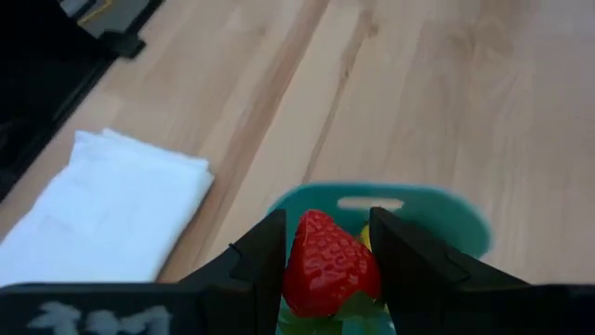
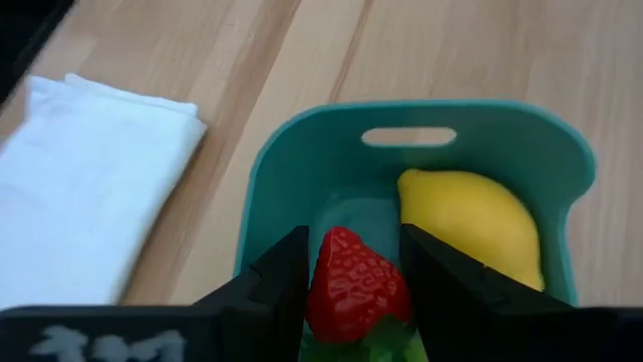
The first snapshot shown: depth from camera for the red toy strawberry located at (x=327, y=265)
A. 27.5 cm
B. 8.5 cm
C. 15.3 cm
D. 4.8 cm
B
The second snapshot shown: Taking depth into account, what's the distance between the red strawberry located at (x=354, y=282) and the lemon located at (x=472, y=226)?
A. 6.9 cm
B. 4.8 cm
B
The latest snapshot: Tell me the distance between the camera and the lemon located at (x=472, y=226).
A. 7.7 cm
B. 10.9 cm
B
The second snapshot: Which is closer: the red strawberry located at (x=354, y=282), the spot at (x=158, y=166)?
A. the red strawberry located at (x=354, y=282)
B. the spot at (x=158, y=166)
A
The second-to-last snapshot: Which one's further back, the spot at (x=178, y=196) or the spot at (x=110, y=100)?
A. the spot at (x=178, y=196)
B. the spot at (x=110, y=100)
B
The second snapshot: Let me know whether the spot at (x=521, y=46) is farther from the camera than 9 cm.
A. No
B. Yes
B
